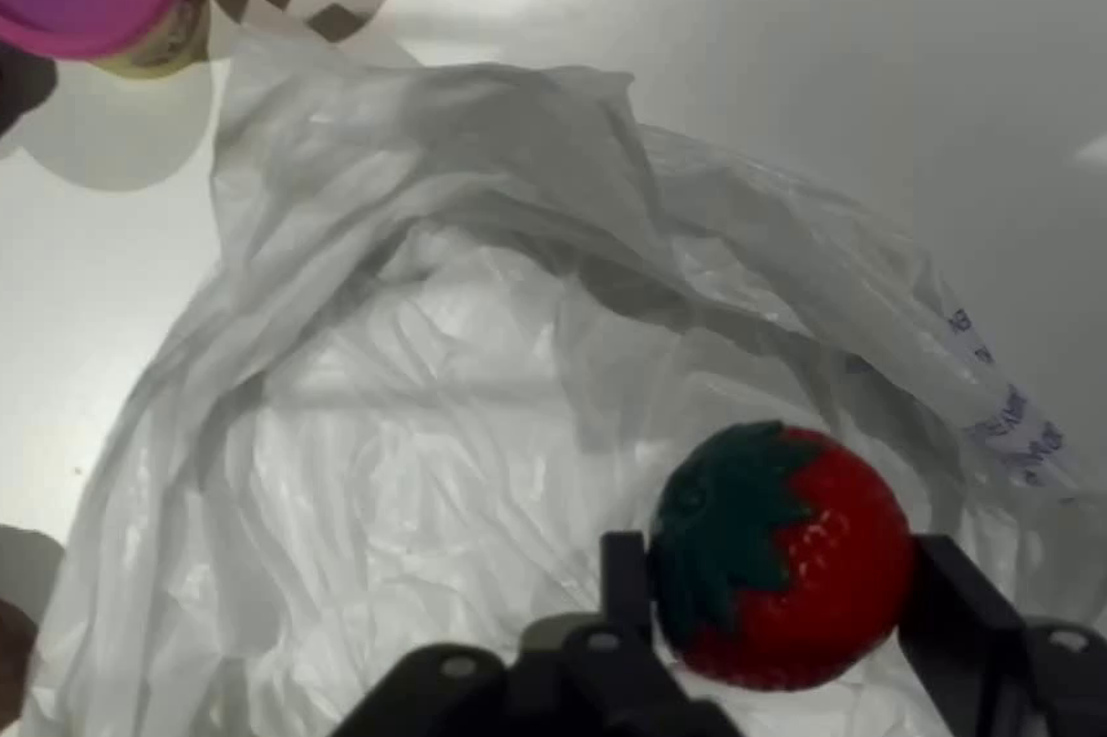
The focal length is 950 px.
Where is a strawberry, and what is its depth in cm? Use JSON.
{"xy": [785, 555], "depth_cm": 14.9}
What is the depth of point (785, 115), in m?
0.278
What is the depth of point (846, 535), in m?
0.149
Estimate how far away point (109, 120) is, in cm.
24.7
